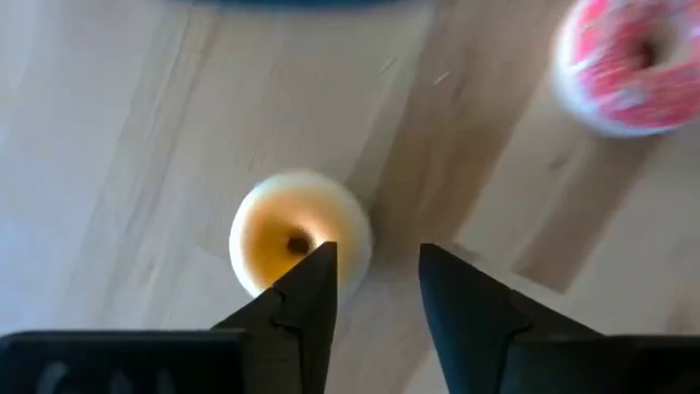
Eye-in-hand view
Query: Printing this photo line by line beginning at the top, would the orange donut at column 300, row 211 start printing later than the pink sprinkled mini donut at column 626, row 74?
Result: yes
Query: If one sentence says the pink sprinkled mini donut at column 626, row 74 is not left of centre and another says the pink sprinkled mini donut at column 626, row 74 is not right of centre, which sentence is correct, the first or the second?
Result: the first
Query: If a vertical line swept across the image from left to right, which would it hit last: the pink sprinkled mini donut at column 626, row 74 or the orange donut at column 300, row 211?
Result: the pink sprinkled mini donut
